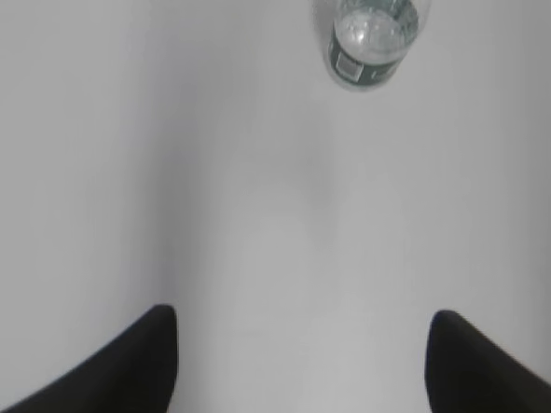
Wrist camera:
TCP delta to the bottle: 52 millimetres to the right, 70 millimetres up, 262 millimetres forward.
